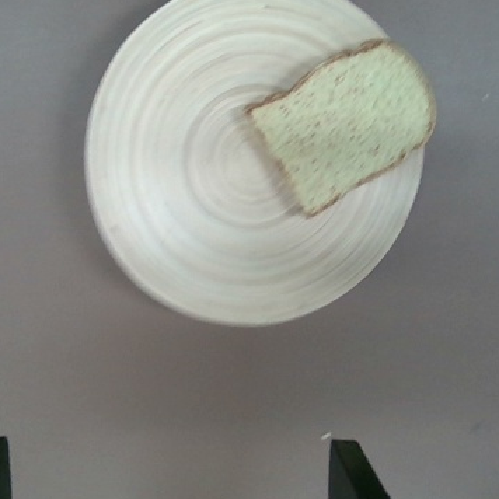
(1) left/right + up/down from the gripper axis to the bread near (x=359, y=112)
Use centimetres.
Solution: right by 14.5 and up by 16.8
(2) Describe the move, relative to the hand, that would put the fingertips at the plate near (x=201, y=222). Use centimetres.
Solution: right by 0.7, up by 7.3 and forward by 35.7
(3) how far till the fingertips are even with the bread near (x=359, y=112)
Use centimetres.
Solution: 32.1
